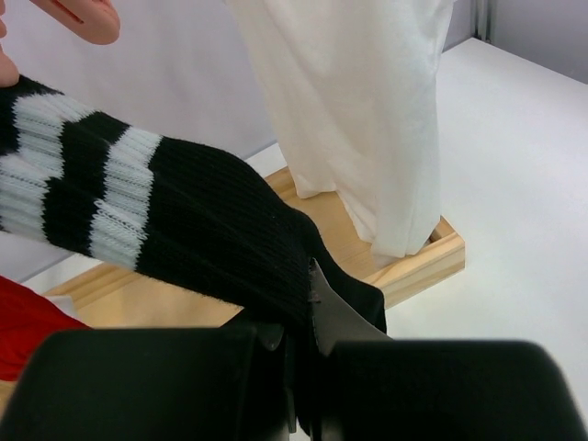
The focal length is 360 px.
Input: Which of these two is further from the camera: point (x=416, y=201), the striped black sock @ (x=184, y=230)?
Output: It would be point (x=416, y=201).
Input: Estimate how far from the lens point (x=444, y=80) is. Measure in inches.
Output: I'd estimate 23.7 inches.
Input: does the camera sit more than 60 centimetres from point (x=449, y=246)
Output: no
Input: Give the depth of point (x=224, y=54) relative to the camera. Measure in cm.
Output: It's 55.1 centimetres away.
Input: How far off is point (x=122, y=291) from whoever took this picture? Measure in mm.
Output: 535 millimetres, roughly.
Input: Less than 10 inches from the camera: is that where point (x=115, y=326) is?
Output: no
